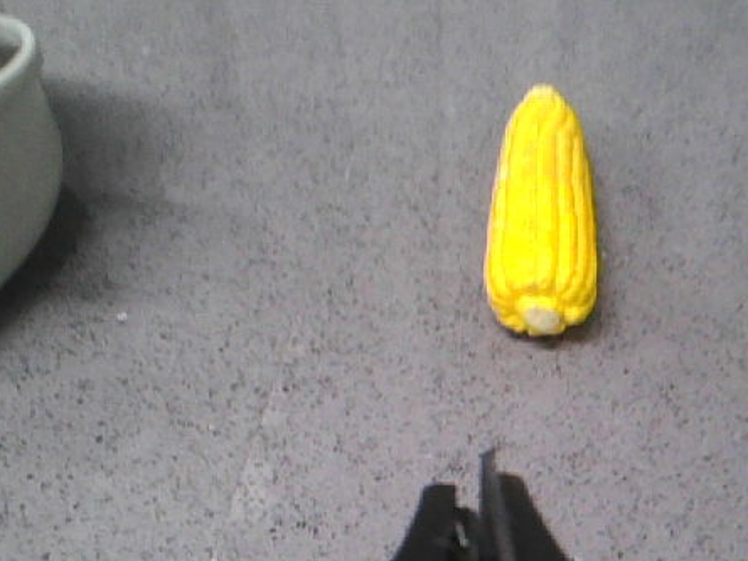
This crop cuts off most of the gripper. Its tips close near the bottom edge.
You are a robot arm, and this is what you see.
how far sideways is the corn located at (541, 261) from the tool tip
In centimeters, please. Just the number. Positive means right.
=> 3.1
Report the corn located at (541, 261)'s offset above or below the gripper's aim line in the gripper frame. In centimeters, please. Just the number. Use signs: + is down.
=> 3.3
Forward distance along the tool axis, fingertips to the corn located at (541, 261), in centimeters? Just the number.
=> 24.9
